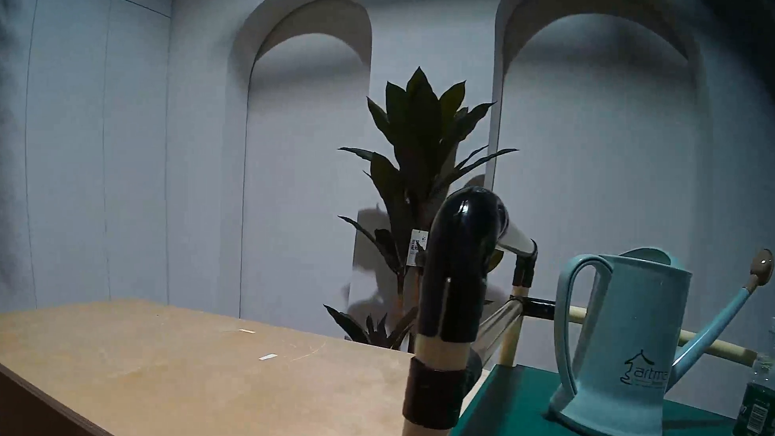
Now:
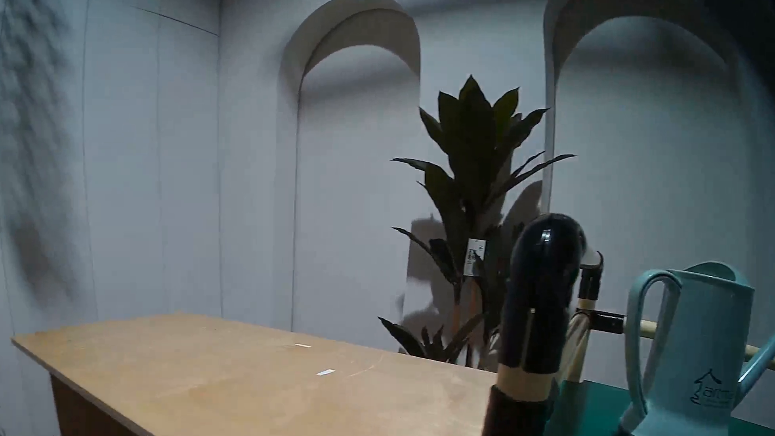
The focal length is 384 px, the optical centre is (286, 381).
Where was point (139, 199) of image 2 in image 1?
[81, 180]
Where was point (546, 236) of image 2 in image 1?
[464, 207]
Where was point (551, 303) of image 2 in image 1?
[467, 274]
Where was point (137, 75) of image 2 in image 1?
[84, 54]
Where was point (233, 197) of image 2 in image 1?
[180, 181]
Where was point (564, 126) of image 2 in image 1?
[510, 120]
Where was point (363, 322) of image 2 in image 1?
[309, 310]
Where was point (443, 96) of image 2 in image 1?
[391, 87]
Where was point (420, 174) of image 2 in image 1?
[367, 164]
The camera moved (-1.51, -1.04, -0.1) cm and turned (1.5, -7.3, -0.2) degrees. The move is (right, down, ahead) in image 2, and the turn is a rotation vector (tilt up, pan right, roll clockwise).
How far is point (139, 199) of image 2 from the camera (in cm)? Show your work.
Same point in image 1: (81, 180)
Lens distortion: too large to triangulate
Estimated depth ≈ 192.7 cm
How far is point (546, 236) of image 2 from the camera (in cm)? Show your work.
Same point in image 1: (464, 207)
Lens distortion: too large to triangulate
Estimated depth ≈ 17.3 cm
